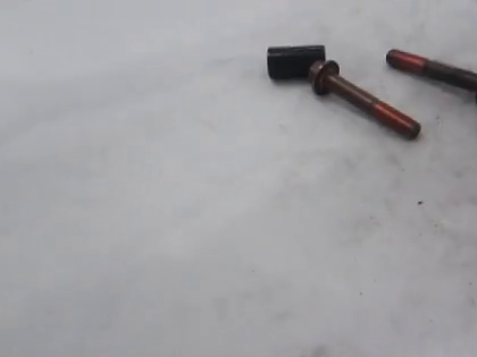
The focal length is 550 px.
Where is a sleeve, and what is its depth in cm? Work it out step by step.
Position in the image: (296, 62)
Edges: (267, 64), (313, 62)
Span in pixels = √((313 − 267)² + (64 − 62)²) = 46 px
Real span ≈ 2.8 cm
Distance from the camera = focal length × real span ÷ span in pixels = 550 × 2.8 ÷ 46 = 33.5 cm
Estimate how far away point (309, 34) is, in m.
0.367
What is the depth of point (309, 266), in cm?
24.7
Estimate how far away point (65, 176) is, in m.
0.299
